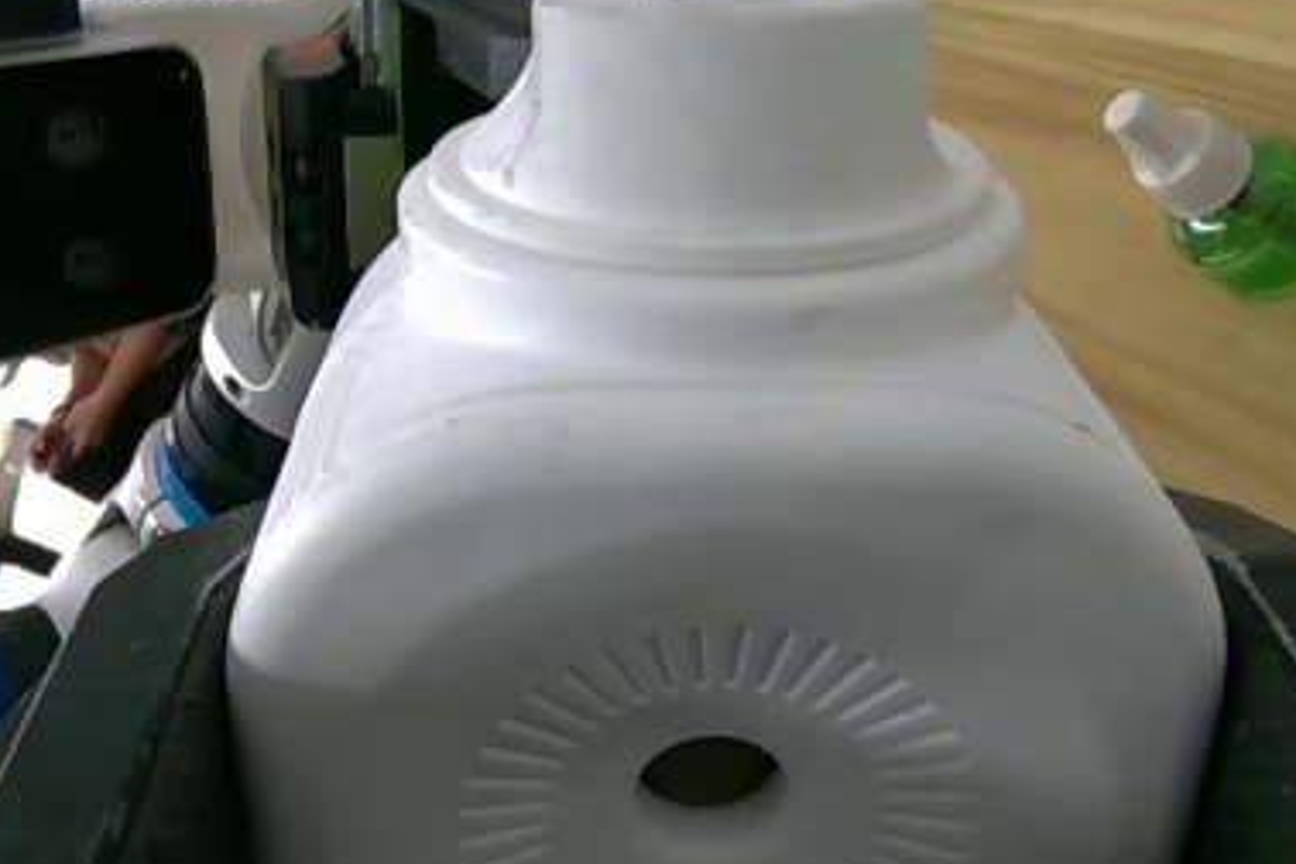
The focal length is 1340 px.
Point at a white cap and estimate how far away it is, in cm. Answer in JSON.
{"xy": [1191, 159], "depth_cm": 38.8}
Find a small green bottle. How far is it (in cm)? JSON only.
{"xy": [1260, 210], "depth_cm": 39.9}
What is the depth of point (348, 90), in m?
0.20
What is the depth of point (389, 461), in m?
0.07
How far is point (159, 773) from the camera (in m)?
0.07
